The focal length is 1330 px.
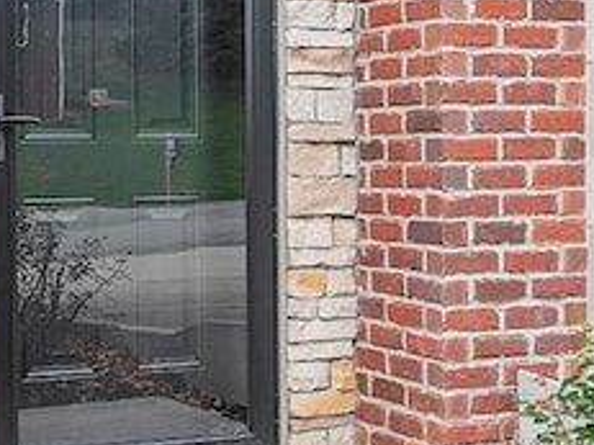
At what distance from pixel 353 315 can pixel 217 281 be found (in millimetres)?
430

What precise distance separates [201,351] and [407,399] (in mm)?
596

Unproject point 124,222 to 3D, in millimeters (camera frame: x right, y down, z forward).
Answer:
(-485, 1, 3732)

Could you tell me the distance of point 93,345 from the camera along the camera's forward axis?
12.2 ft

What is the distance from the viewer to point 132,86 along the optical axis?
12.2 ft

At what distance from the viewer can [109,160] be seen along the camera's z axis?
369 centimetres

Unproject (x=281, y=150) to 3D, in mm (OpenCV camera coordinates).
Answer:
(-46, -210, 3890)

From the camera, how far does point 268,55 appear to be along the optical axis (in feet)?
12.6

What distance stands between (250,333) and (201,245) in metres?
0.29

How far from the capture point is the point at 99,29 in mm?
3639

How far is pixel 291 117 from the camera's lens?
3894 mm

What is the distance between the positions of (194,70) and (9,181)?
2.14ft

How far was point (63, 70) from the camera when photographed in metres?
3.59

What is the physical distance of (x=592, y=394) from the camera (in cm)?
230

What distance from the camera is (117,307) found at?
374 cm

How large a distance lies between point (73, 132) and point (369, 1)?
0.95 meters

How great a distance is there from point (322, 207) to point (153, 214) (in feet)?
1.69

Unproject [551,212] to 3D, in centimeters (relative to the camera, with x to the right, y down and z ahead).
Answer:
(69, -3, 376)
